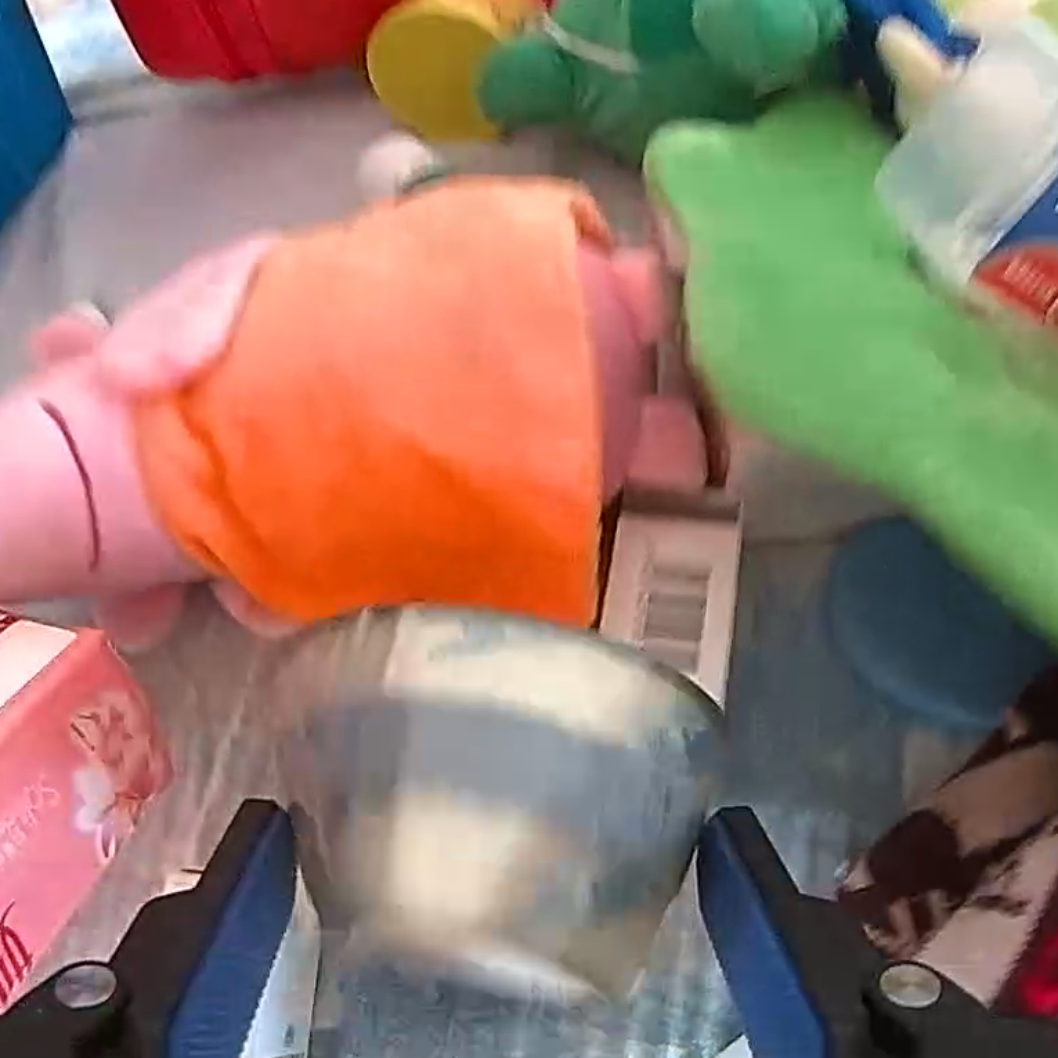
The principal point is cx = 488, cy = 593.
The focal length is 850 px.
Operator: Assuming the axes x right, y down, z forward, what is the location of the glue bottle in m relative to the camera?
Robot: 0.098, -0.071, 0.118
